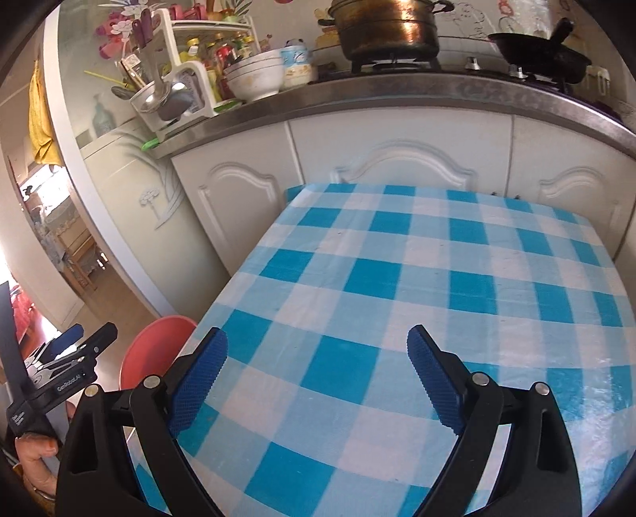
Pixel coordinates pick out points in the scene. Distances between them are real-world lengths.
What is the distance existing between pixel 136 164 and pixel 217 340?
0.747 meters

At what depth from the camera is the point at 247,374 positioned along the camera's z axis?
20.7 centimetres

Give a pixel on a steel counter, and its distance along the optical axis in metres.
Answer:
(397,92), 0.291 metres

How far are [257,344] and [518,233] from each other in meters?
0.376

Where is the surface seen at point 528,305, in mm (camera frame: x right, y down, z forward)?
(225, 45, 190)

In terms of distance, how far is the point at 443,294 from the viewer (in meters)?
0.232

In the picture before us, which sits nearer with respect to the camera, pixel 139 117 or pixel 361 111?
pixel 361 111

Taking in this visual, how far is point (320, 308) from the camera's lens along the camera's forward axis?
0.830 feet

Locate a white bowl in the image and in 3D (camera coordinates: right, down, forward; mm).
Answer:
(254, 78), at (-129, -366, 369)

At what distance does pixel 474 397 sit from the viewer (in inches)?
2.37

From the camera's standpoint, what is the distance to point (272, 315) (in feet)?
0.840

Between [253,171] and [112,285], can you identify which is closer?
[253,171]

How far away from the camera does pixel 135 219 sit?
1.889 feet

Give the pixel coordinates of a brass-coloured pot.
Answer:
(387, 29)

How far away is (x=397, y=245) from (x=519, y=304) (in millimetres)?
171

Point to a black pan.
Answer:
(540, 54)

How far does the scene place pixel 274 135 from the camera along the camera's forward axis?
0.439 meters

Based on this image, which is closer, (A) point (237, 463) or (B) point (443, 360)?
(B) point (443, 360)

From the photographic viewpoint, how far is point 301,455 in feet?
0.476

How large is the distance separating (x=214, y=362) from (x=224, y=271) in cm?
91.9

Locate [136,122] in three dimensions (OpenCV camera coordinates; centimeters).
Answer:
(-55.1, -42.6, 48.8)
